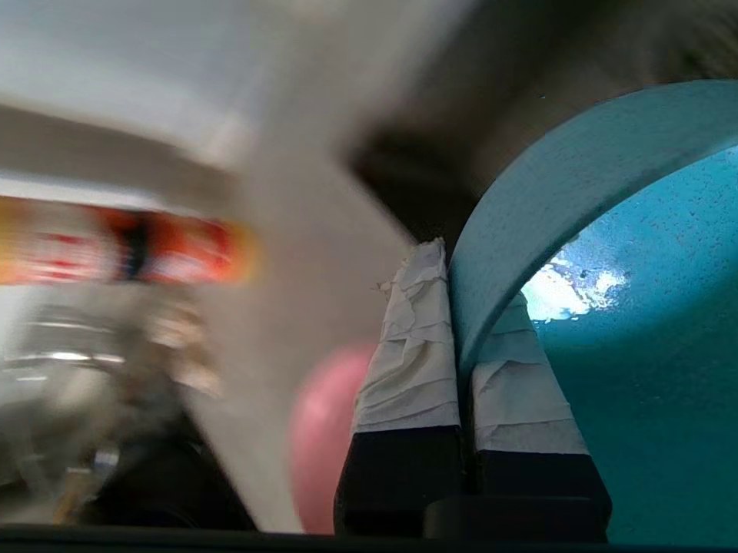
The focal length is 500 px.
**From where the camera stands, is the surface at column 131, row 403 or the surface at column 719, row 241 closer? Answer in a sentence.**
Of the surface at column 131, row 403 and the surface at column 719, row 241, the one in front from the camera's view is the surface at column 719, row 241.

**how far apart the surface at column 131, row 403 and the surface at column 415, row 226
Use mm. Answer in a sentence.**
From the surface at column 131, row 403 to the surface at column 415, row 226 it is 341 millimetres.

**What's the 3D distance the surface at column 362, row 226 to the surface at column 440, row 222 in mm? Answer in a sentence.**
The surface at column 362, row 226 and the surface at column 440, row 222 sit about 81 millimetres from each other.

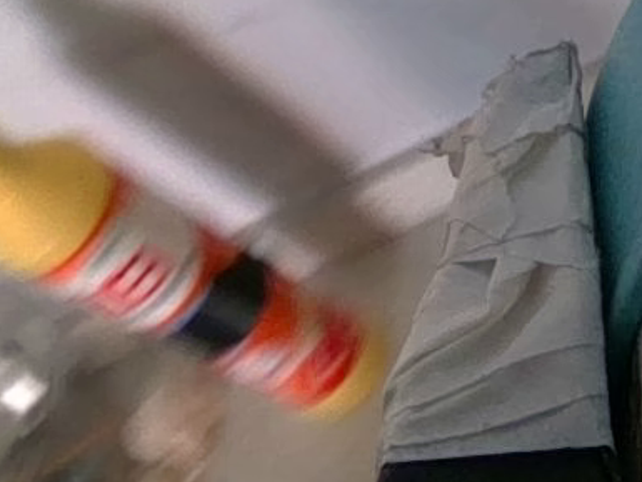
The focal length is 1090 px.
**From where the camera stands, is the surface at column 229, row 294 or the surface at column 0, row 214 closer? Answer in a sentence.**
Of the surface at column 229, row 294 and the surface at column 0, row 214, the one in front from the camera's view is the surface at column 0, row 214.

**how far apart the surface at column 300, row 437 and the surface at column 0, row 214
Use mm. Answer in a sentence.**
From the surface at column 300, row 437 to the surface at column 0, row 214 it is 217 millimetres.

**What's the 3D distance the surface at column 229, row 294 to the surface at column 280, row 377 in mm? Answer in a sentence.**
The surface at column 229, row 294 and the surface at column 280, row 377 sit about 63 millimetres from each other.

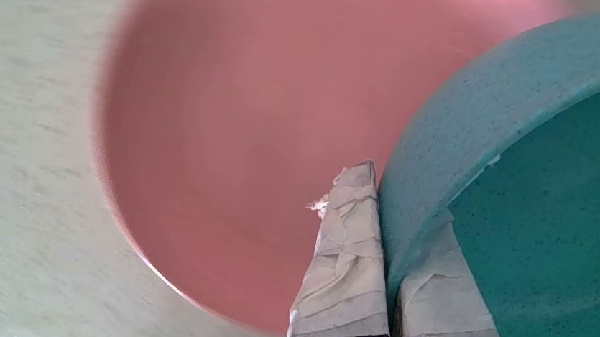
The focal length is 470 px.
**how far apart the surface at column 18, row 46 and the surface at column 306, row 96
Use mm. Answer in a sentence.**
From the surface at column 18, row 46 to the surface at column 306, row 96 it is 120 millimetres.

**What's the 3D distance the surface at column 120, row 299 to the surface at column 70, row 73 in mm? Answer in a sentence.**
The surface at column 120, row 299 and the surface at column 70, row 73 sit about 120 millimetres from each other.

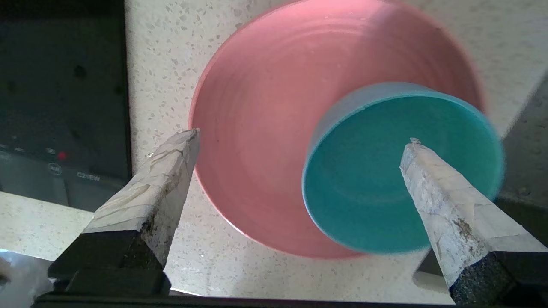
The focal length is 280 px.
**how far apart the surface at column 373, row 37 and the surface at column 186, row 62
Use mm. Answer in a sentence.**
From the surface at column 373, row 37 to the surface at column 186, row 62 it is 126 millimetres.

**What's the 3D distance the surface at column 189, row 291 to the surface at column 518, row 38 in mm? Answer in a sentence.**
The surface at column 189, row 291 and the surface at column 518, row 38 sit about 357 millimetres from each other.

